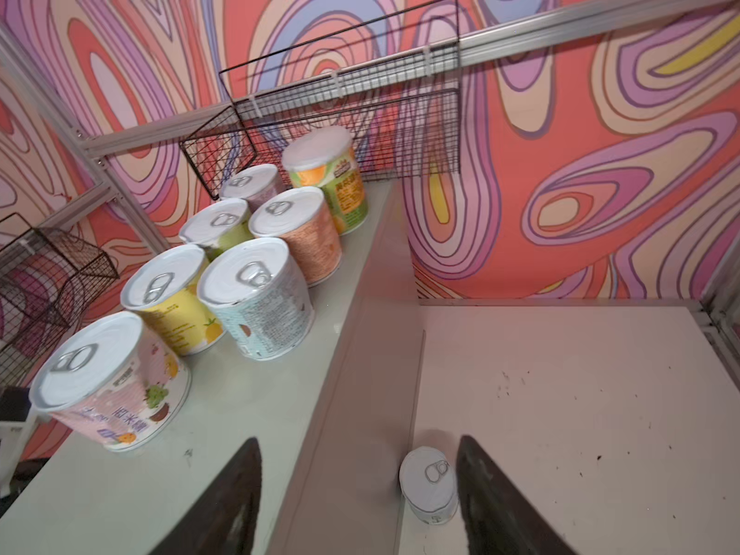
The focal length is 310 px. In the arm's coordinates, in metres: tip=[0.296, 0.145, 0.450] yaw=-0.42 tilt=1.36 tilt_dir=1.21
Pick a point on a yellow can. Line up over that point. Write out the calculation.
Yellow can: at (159, 290)
Where the gripper would land: below the picture
Offset right in the picture ≈ -0.171 m
Offset up in the picture ≈ 0.156 m
Picture right, in the arm's axes = (cos(yaw), sin(yaw)) = (cos(-0.42), sin(-0.42)) = (0.913, -0.408)
Picture up, in the arm's axes = (-sin(yaw), cos(yaw)) = (0.408, 0.913)
Move = offset right · picture right + offset up · picture up = -0.171 · (0.913, -0.408) + 0.156 · (0.408, 0.913) = (-0.092, 0.212) m
Target = tip + move = (0.296, 0.145) + (-0.092, 0.212) = (0.204, 0.357) m
Length of the move = √((-0.092)² + 0.212²) = 0.231 m
Lined up before moving (within 0.02 m)? 0.231 ≥ 0.02, so no
